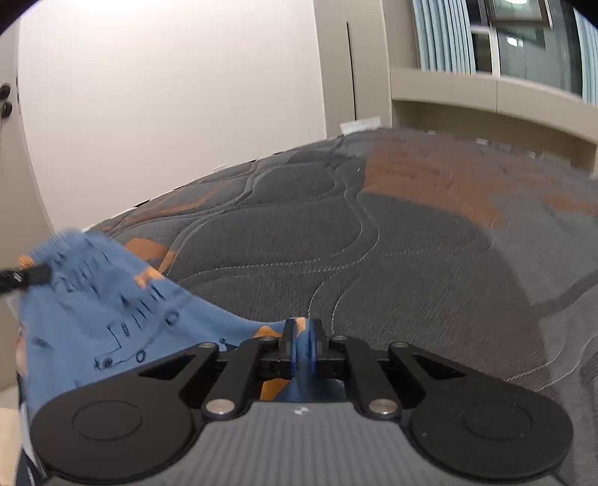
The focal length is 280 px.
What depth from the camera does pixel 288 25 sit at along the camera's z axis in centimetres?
132.0

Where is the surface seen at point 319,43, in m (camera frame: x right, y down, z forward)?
(0.117, -1.553, 1.552)

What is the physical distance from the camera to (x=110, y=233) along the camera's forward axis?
0.42m

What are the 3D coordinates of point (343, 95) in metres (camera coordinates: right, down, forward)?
(0.282, -1.144, 1.691)

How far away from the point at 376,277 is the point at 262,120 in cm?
155.8

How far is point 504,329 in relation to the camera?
0.18 metres

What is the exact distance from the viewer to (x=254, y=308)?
0.24 meters

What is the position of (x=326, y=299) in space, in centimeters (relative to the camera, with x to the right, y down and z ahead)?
(2.0, 3.6, 23.9)

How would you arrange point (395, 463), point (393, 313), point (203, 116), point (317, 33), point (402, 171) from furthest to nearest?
point (317, 33) > point (203, 116) > point (402, 171) > point (393, 313) > point (395, 463)

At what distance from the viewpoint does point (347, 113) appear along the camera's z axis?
1.75 meters

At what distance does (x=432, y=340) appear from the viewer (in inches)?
7.35

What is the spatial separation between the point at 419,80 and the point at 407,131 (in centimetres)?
65.3

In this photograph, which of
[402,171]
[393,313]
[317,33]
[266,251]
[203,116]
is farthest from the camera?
[317,33]

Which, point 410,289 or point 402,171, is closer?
point 410,289

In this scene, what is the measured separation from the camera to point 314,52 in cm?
154.2

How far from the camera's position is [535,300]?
0.641 ft

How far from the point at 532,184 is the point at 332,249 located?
550mm

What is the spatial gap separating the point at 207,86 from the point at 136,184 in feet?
2.08

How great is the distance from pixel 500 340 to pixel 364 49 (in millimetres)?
1891

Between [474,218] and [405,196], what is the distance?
121mm

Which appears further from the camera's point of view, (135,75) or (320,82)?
(320,82)

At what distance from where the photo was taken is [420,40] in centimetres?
140.2
